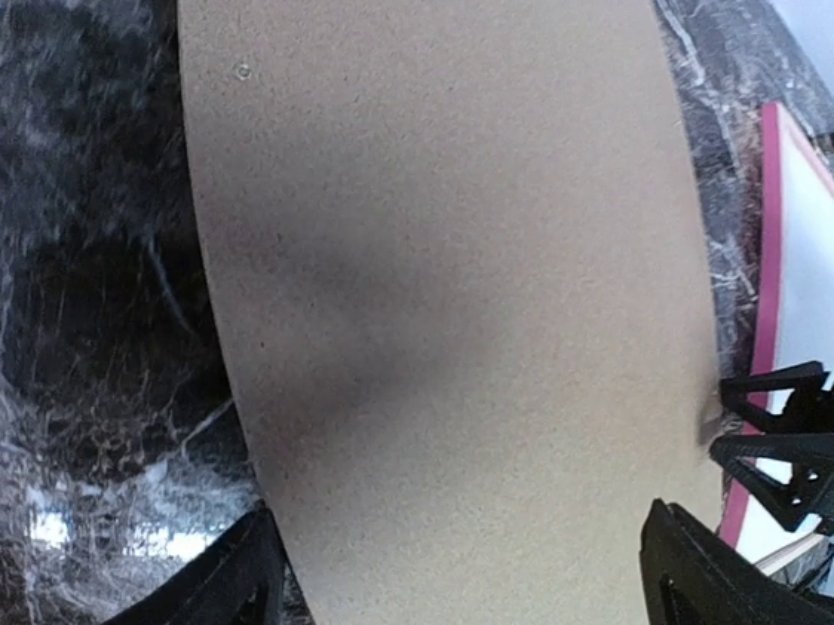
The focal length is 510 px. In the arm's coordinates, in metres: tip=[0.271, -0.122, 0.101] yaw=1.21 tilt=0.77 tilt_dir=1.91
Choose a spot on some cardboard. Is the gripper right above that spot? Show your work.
Cardboard: at (447, 208)
Going straight down, the gripper lands at: (329, 452)
Error right in the picture: about 0.050 m
Error up in the picture: about 0.081 m
Picture right, in the arm's axes = (cos(yaw), sin(yaw)) = (cos(1.21), sin(1.21)) = (0.353, 0.936)
Picture up, in the arm's axes = (-sin(yaw), cos(yaw)) = (-0.936, 0.353)
Move = error right * picture right + error up * picture up = 0.050 * (0.353, 0.936) + 0.081 * (-0.936, 0.353) = (-0.058, 0.075) m
Goal = tip + move = (0.271, -0.122) + (-0.058, 0.075) = (0.213, -0.047) m
Distance to move = sqrt((-0.058)^2 + 0.075^2) = 0.095 m
Lined up (within 0.02 m)? 0.095 >= 0.02, so no
